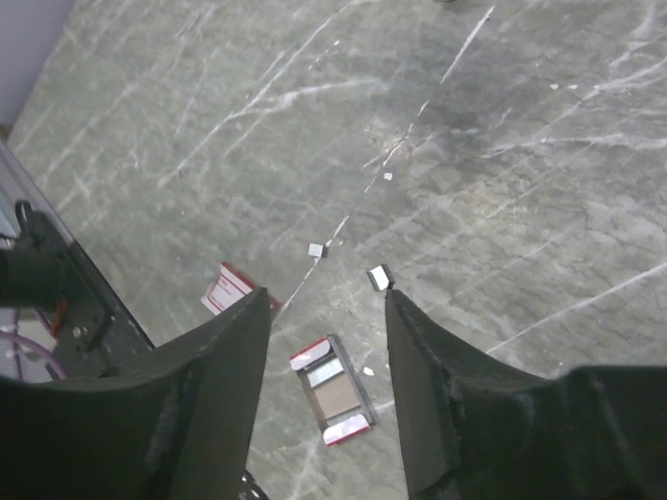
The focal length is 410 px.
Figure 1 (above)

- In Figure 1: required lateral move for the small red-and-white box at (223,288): left
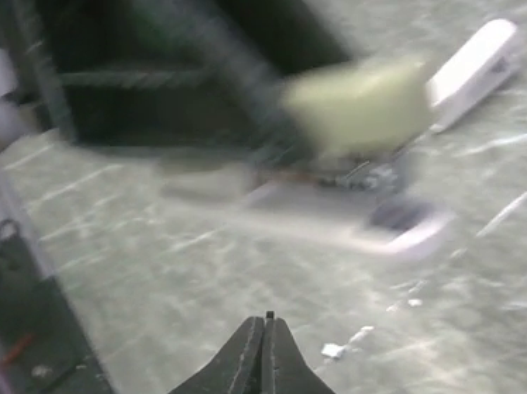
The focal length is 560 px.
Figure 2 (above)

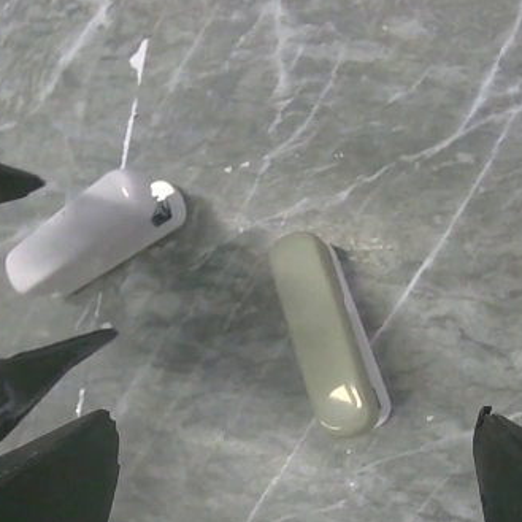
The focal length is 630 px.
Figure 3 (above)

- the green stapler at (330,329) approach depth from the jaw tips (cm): 11.7
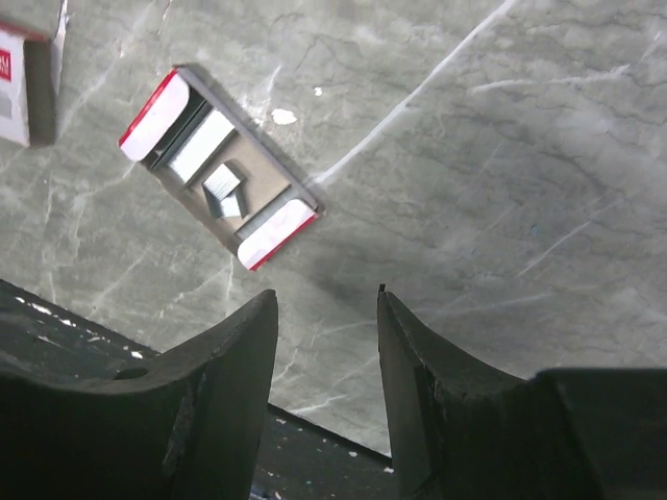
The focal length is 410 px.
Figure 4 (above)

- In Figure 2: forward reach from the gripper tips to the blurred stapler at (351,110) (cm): 3.7
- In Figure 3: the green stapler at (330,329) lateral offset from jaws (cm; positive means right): +1.0
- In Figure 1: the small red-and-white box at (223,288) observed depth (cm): 34.6
